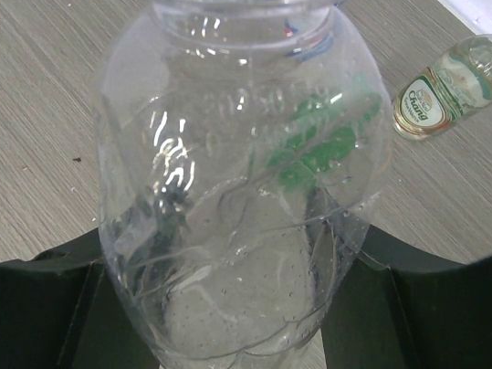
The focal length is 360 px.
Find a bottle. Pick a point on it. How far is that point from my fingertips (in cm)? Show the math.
Where the fingertips would meet: at (243, 192), depth ~ 14.9 cm
Bottle: at (477, 71), depth ~ 30.9 cm
Forward = object depth - fingertip depth = 30.9 - 14.9 = 16.0 cm
Right of the fingertips ~ 20.1 cm
Down from the fingertips ~ -8.6 cm
Total distance = sqrt(forward**2 + right**2 + down**2) = sqrt(16.0**2 + 20.1**2 + (-8.6)**2) = 27.1 cm
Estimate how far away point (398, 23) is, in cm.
47.7
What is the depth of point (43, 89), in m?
0.349
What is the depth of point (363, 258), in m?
0.074
